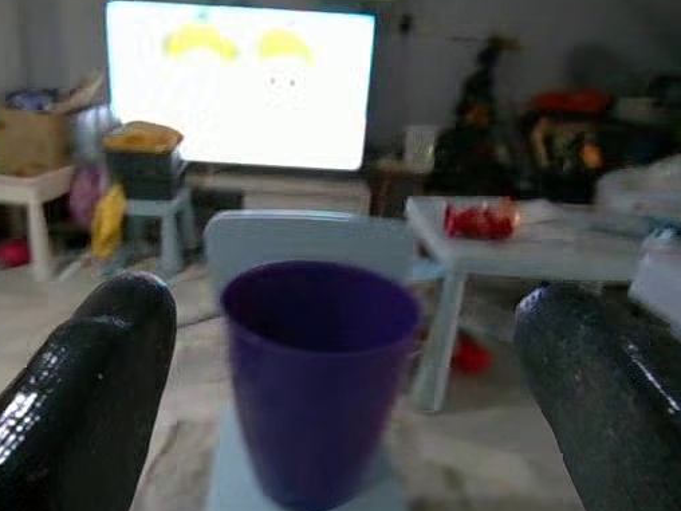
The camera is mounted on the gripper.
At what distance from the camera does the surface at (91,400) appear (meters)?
0.065 m

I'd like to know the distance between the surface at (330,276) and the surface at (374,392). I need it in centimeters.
20.2 cm

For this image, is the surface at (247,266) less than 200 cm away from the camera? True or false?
true

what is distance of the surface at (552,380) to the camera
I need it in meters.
0.090 m

